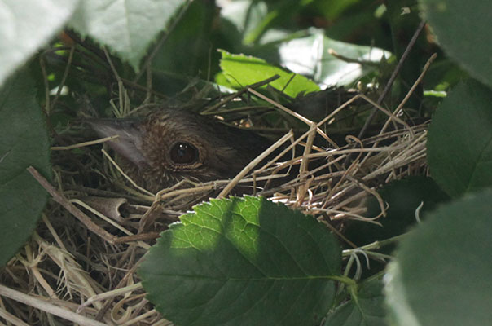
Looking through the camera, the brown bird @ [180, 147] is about 0.24 m away.
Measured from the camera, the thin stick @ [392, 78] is 0.21 m away.
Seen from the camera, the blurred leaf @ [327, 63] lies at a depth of 0.27 m.
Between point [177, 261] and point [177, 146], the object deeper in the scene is point [177, 146].
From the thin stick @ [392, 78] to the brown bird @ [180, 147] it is 0.06 m.
